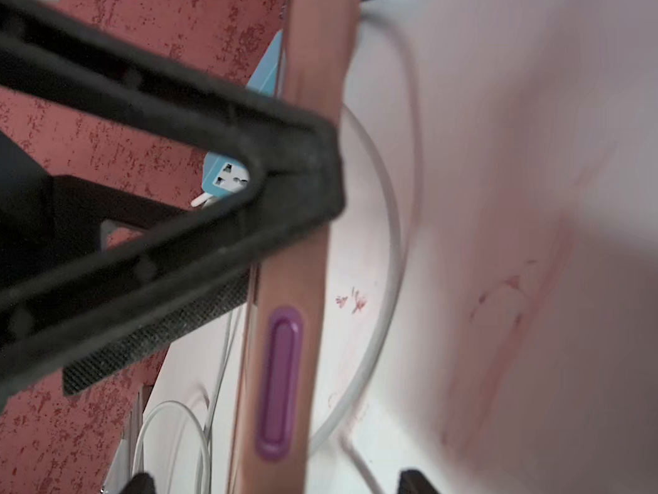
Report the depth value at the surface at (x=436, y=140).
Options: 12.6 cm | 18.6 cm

18.6 cm

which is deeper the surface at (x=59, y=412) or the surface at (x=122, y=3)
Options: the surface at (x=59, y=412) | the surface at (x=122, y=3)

the surface at (x=59, y=412)

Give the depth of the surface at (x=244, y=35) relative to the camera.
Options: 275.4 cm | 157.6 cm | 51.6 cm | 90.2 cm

51.6 cm

